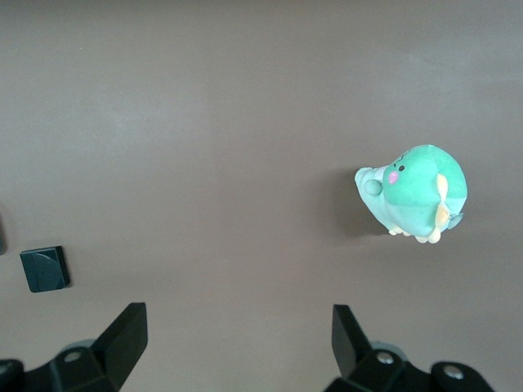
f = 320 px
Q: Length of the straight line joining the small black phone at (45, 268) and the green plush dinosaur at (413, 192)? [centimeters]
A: around 66.1 cm
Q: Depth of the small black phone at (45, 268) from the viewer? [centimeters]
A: around 60.5 cm
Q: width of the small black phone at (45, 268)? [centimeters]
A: around 7.8 cm
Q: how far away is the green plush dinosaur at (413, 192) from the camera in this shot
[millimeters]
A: around 407 mm
